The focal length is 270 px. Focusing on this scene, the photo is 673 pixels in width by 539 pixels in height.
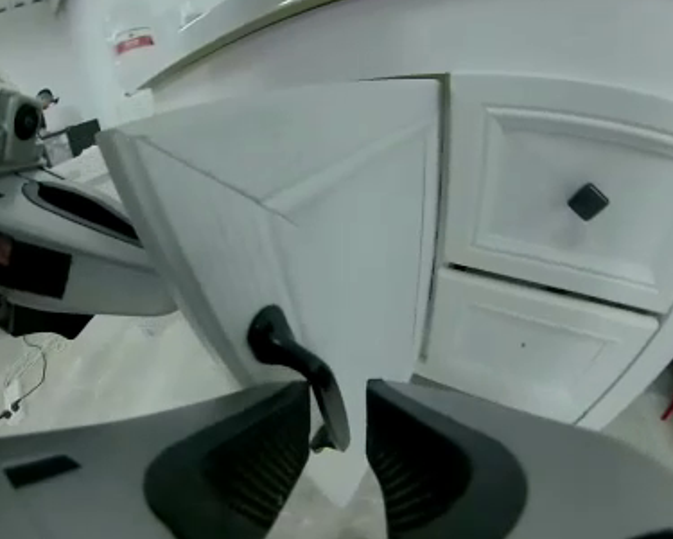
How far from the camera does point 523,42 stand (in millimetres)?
154

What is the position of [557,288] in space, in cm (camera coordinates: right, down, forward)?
(26.7, 2.7, 27.6)

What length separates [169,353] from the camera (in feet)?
2.634

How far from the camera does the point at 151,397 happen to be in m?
0.680

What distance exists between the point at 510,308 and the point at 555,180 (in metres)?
0.178

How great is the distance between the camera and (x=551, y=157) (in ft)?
0.640

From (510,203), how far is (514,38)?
157 mm

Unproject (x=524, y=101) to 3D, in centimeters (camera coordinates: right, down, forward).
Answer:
(16.0, -13.9, 17.6)

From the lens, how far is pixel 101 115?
2340 mm

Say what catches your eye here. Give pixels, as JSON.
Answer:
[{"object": "black lever handle", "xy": [291, 345]}]

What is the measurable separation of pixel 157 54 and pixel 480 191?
164.2cm

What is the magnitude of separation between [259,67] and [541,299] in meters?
0.480

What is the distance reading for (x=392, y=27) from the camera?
203 millimetres

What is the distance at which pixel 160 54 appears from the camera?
3.298 ft

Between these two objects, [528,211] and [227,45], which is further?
[227,45]

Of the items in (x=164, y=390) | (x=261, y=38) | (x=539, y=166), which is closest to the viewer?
(x=539, y=166)

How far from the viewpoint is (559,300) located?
277mm

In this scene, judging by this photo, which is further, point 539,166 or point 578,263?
point 578,263
